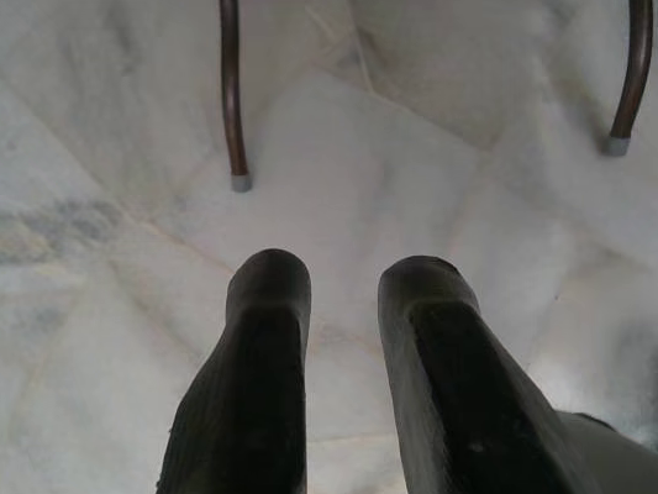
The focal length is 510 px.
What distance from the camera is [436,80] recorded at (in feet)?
2.115

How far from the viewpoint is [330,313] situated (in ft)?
2.076

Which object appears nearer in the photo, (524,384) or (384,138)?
(524,384)

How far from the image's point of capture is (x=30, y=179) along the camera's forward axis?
2.178ft

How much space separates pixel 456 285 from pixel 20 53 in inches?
31.30

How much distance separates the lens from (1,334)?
652mm

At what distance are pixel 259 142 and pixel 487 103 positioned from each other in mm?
291

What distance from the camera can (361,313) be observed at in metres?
0.631

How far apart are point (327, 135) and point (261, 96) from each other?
0.333 ft

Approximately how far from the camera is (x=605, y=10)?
25.12 inches

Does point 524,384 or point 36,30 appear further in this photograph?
point 36,30

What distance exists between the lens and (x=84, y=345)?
0.645m

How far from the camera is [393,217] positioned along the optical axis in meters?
0.635

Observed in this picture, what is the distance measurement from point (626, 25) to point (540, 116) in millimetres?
153

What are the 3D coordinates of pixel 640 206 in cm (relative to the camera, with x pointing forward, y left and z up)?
(62.1, -37.6, 4.8)

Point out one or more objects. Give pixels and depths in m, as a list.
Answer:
- pale tiled floor (96, 268): 0.650 m

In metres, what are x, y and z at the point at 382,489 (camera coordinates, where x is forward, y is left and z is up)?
(0.620, -0.065, -0.301)

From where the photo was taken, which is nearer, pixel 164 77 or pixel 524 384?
pixel 524 384
